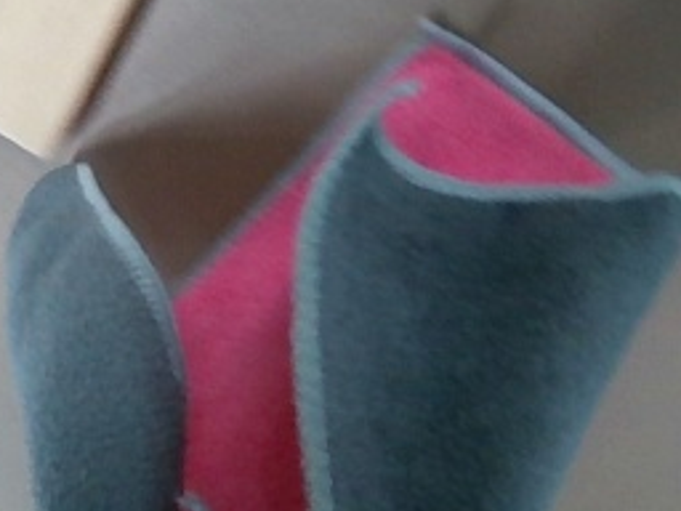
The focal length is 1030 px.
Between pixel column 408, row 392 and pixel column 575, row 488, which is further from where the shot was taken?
pixel column 575, row 488

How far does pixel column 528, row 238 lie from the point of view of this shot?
21.8 centimeters

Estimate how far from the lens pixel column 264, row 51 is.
30.8 centimeters

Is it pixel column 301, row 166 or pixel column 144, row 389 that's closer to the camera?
pixel column 144, row 389

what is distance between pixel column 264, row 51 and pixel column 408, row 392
15.3 centimeters

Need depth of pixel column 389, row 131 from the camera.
27.0 centimeters

